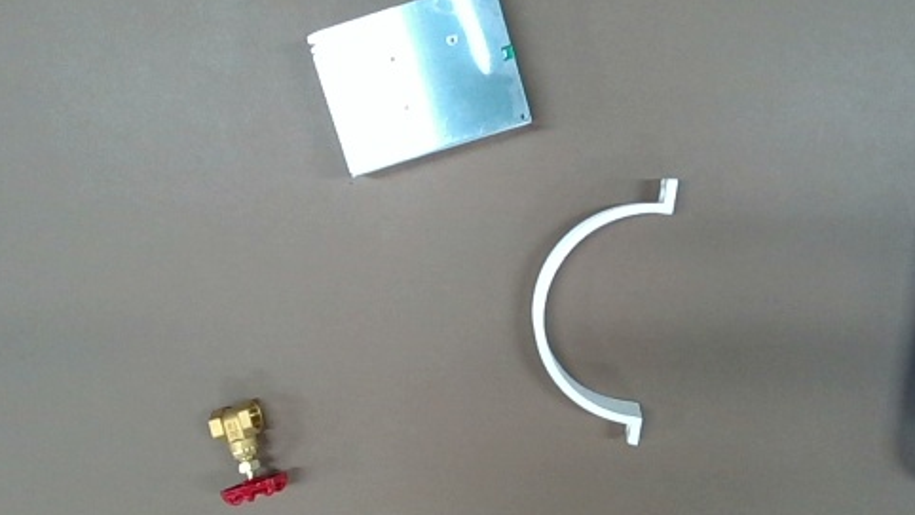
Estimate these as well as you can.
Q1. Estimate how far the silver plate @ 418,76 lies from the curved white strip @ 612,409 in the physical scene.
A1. 27.8 cm.

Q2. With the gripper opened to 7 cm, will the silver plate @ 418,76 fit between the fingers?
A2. No.

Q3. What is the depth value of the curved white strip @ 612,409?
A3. 55.2 cm.

